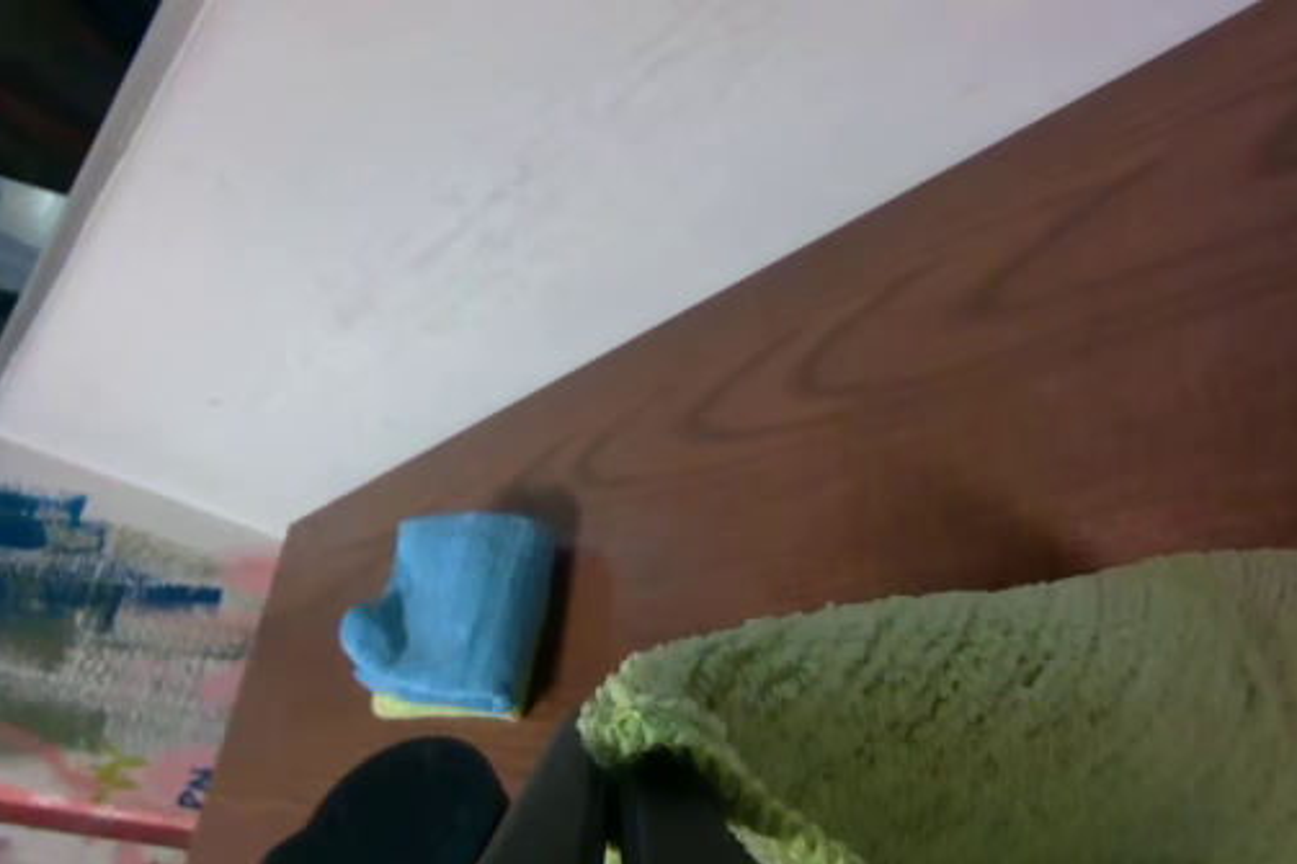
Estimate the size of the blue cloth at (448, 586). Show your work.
True size ≈ 13.2 cm
Edges: (427, 701), (462, 514)
Apparent size = √((462 - 427)² + (701 - 514)²) = 190 px
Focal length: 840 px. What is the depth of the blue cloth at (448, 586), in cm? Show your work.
Depth = focal length × true size / apparent size = 840 × 13.2 / 190 = 58.4 cm
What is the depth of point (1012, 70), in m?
0.45
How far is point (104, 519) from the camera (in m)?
1.17
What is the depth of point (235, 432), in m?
1.01
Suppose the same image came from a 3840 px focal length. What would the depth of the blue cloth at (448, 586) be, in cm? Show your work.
Depth = focal length × true size / apparent size = 3840 × 13.2 / 190 = 266.8 cm
